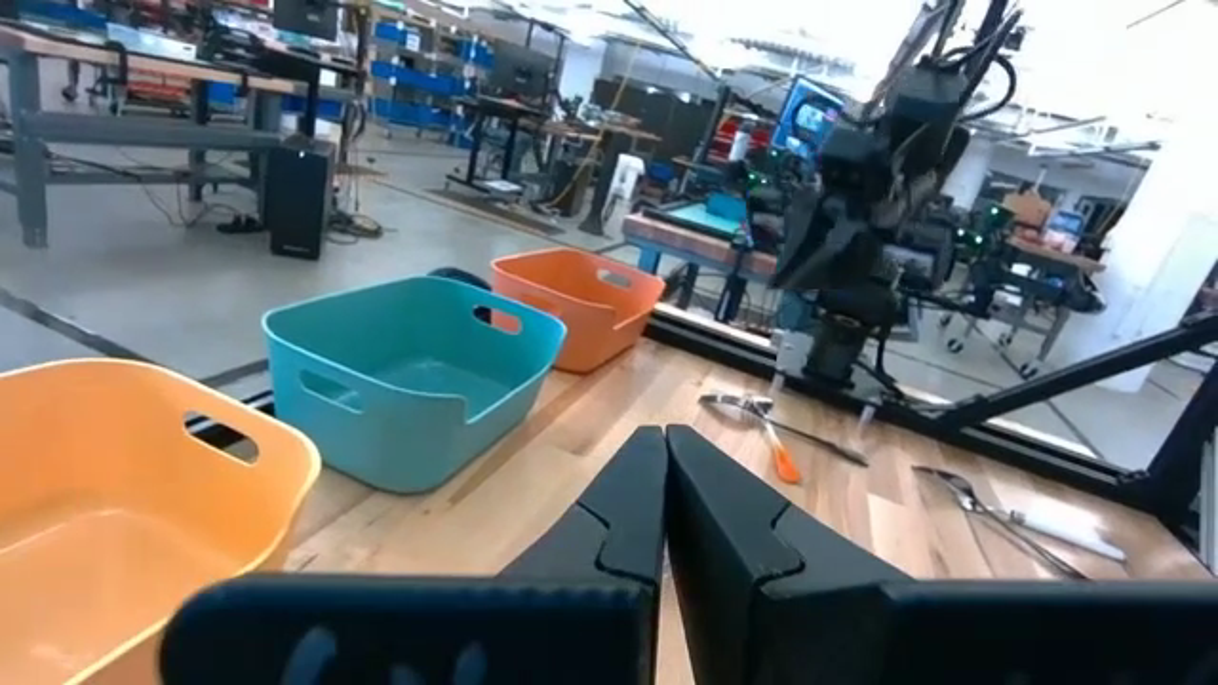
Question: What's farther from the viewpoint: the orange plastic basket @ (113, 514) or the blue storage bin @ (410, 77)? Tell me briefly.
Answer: The blue storage bin.

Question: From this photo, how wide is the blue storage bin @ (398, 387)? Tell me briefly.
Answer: 0.213 metres

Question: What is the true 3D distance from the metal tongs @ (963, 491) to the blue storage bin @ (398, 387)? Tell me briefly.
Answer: Close to 0.529 metres.

